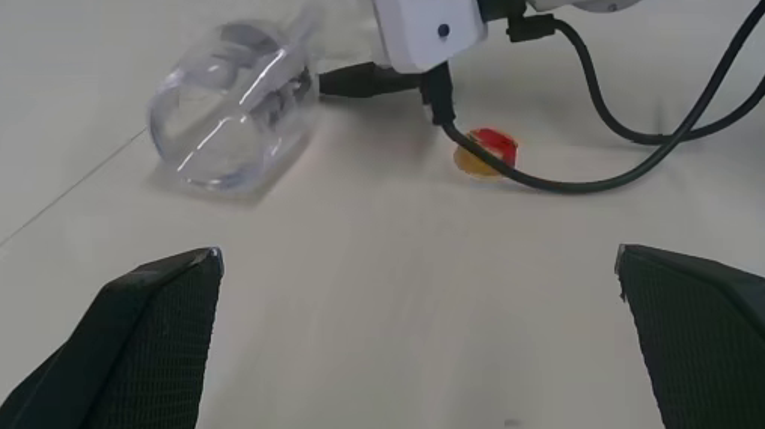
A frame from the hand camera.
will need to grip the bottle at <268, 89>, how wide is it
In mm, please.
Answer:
91
